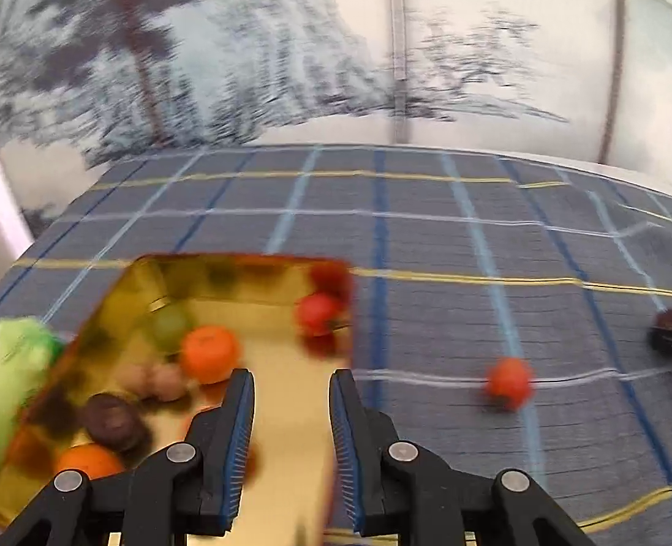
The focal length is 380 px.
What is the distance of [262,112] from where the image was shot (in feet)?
2.230

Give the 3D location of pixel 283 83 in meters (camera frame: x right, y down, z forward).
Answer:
(-0.090, -0.360, 0.647)

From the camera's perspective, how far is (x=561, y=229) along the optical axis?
0.392 meters

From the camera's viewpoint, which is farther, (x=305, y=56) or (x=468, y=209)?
(x=305, y=56)

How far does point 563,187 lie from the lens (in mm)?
466

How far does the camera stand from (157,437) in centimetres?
20.3

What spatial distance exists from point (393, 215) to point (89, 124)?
0.677m

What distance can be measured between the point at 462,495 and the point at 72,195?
0.971m

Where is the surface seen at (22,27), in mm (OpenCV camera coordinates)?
(-635, -538, 455)

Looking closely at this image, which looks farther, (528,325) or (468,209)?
(468,209)

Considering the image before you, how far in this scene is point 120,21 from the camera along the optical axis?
51.4 cm

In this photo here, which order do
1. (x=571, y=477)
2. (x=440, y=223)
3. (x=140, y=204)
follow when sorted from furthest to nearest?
(x=140, y=204), (x=440, y=223), (x=571, y=477)

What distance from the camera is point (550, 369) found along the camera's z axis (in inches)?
9.49

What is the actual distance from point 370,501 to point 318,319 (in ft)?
0.646

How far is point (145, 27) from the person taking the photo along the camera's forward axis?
0.533 m

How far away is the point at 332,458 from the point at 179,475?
0.503 ft

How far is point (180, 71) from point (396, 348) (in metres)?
0.650

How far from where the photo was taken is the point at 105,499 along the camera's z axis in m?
0.056

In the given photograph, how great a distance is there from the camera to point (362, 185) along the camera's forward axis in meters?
0.476

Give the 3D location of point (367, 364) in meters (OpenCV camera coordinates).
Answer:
(0.023, 0.062, 0.254)

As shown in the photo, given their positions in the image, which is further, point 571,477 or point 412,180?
point 412,180

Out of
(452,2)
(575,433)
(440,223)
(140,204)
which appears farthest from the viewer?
(452,2)

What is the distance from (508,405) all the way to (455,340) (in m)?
0.067
